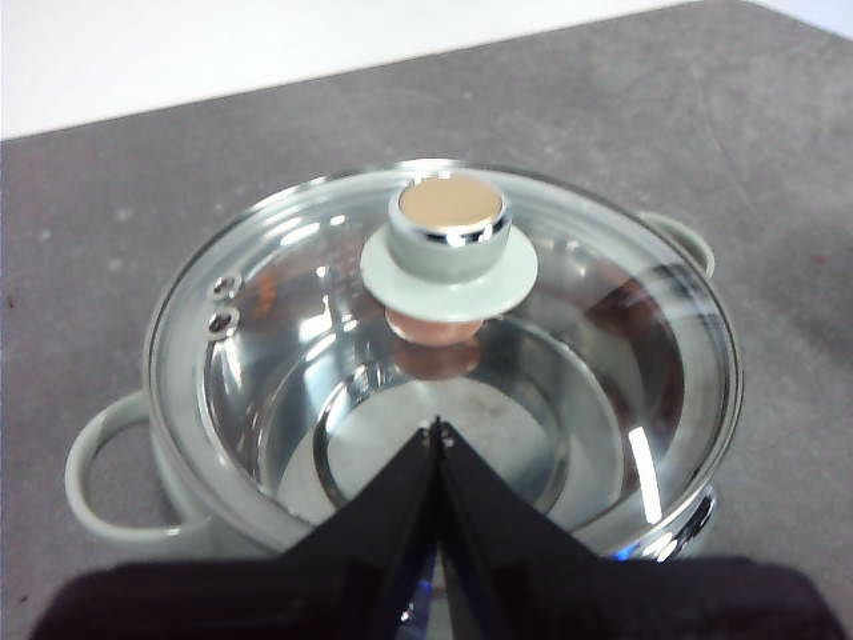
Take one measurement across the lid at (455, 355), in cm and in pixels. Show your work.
True size ≈ 23.7 cm
Edges: (147, 353), (736, 358)
Apparent size = √((736 - 147)² + (358 - 353)²) = 589 px
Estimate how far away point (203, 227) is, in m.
0.53
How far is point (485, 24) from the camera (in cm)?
80.3
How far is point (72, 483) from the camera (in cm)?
21.9
